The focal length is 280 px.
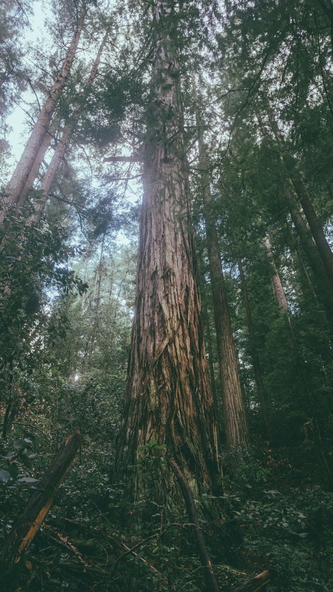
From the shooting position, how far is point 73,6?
25.1 feet

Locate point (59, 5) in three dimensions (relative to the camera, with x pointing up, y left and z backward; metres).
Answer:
(8.64, 3.17, -8.20)

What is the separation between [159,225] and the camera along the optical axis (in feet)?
11.9

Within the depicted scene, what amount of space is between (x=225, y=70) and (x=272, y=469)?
929cm

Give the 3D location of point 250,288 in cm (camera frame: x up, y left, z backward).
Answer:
(25, -298, -975)

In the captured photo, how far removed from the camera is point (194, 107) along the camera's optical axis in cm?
345

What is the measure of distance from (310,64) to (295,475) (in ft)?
28.8

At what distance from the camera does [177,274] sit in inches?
131

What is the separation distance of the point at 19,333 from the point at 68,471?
157 cm

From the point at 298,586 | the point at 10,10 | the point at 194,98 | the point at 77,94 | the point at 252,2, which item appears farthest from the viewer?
the point at 10,10

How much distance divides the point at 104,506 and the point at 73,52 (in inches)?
490

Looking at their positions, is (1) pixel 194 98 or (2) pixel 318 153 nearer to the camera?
(2) pixel 318 153

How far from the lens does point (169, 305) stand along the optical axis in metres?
3.09

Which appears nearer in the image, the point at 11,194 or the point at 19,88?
the point at 11,194

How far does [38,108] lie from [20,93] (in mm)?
659

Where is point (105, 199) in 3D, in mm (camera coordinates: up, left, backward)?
(2396, 1525, -6875)

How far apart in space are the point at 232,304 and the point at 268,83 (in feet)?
30.7

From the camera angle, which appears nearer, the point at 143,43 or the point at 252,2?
the point at 252,2

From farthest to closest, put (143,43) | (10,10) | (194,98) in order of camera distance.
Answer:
(10,10) → (194,98) → (143,43)

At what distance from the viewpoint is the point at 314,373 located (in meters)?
6.93

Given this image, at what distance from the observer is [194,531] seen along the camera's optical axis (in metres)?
1.63

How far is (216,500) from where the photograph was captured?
234cm

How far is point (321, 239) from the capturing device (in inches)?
303
